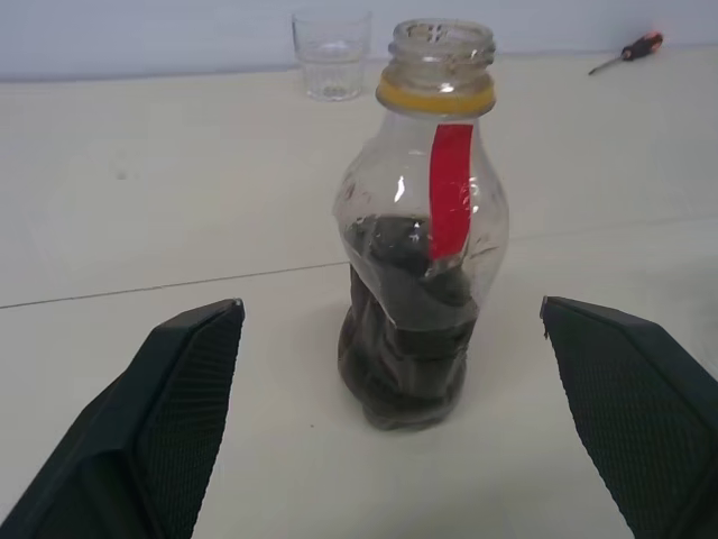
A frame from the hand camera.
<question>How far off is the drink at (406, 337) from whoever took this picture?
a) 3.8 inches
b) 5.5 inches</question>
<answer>b</answer>
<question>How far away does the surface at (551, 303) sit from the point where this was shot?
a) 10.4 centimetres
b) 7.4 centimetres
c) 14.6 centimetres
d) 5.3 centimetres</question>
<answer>a</answer>
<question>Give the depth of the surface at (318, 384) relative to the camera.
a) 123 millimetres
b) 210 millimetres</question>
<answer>b</answer>
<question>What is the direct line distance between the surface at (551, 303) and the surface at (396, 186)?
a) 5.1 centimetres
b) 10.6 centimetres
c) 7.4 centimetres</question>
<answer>a</answer>
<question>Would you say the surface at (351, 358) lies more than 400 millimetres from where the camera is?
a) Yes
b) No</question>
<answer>b</answer>
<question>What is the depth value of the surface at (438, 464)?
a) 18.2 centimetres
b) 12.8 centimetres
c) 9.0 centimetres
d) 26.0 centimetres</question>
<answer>a</answer>
